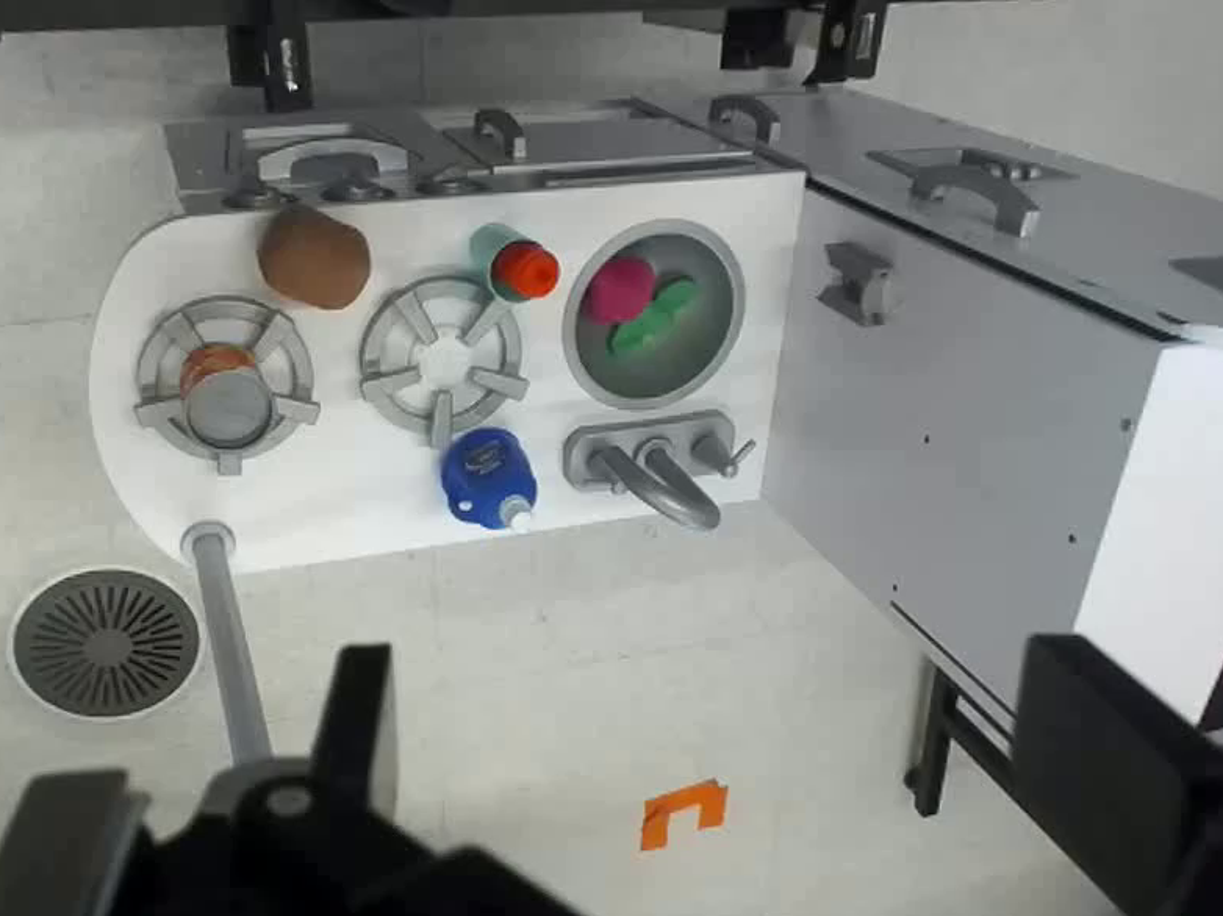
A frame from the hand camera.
- Which direction, right or left, in the image should the bottle located at [530, 272] be carried to place it onto the brown ball?
- Left.
- To retreat from the brown ball, should a gripper at the image's centre head left or right in the picture?
- Right.
